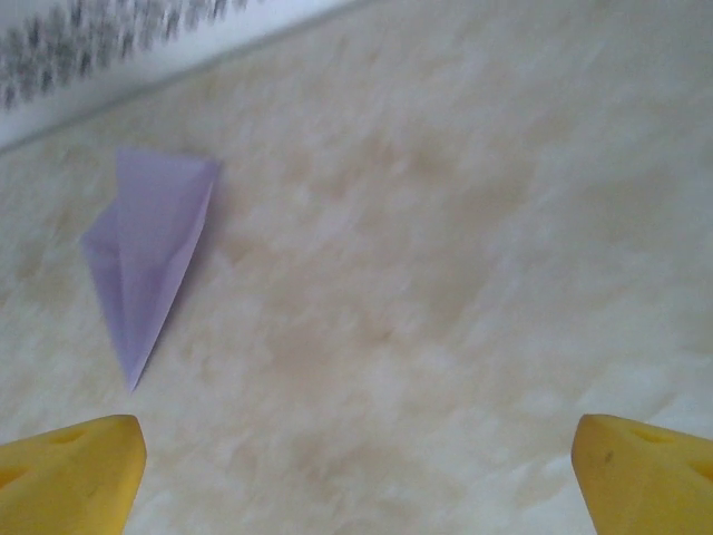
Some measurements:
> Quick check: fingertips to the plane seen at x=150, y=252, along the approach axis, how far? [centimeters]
27.6
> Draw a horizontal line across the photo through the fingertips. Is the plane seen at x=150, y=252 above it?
yes
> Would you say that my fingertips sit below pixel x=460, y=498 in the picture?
no
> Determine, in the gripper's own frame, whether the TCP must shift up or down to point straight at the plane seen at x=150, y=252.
down
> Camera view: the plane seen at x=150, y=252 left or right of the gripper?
left
